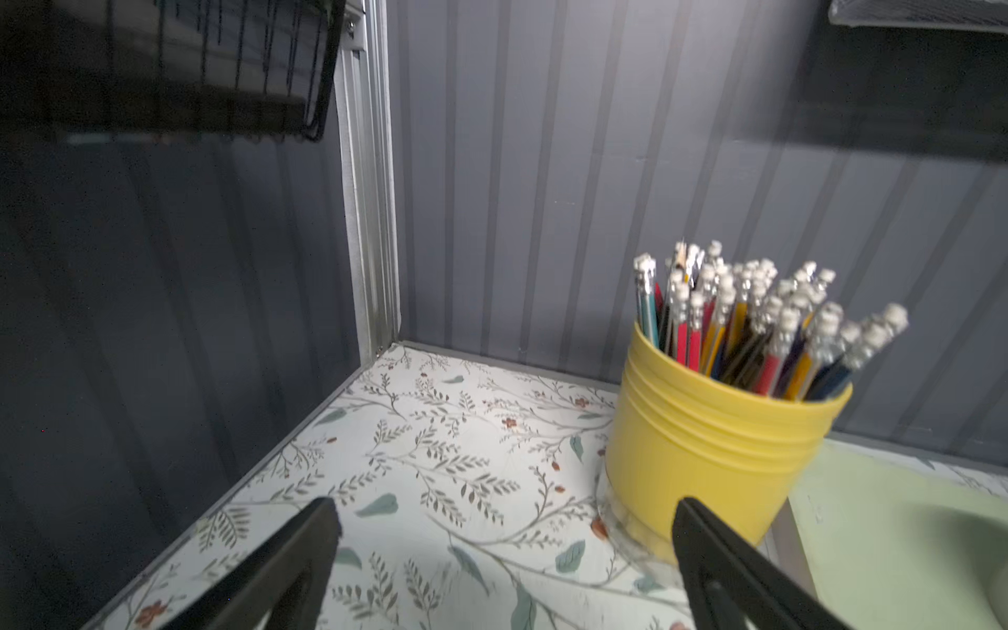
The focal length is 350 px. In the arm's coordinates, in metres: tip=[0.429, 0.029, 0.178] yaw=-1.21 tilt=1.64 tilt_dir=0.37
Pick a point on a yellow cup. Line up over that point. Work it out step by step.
Yellow cup: pixel (703, 453)
Spot straight below the gripper: below the picture
Error right in the picture ≈ 0.112 m
Error up in the picture ≈ 0.079 m
Picture right, in the arm's axes = (cos(yaw), sin(yaw)) = (cos(-1.21), sin(-1.21)) = (0.353, -0.936)
Picture up, in the arm's axes = (-sin(yaw), cos(yaw)) = (0.936, 0.353)
Move = error right · picture right + error up · picture up = 0.112 · (0.353, -0.936) + 0.079 · (0.936, 0.353) = (0.113, -0.077) m
New position = tip + move = (0.429, 0.029) + (0.113, -0.077) = (0.542, -0.048) m
Length of the move = √(0.113² + (-0.077)²) = 0.137 m
Lined up already (within 0.02 m)? 0.137 ≥ 0.02, so no
